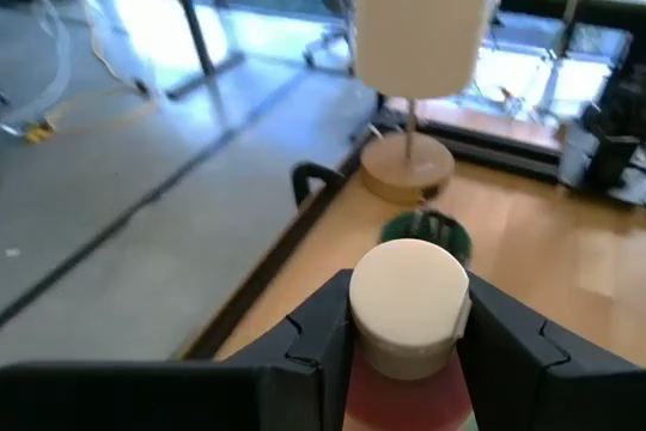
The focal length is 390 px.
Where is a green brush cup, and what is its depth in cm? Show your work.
Position in the image: (427, 226)
Opposite edges: (390, 221), (470, 244)
Size in the image = √((470 − 390)² + (244 − 221)²) = 83 px
True size ≈ 7.8 cm
Distance = focal length × true size ÷ size in the image = 390 × 7.8 ÷ 83 = 36.7 cm
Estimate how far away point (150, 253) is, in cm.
161.3
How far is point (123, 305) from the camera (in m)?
1.431
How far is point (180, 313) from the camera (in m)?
1.412
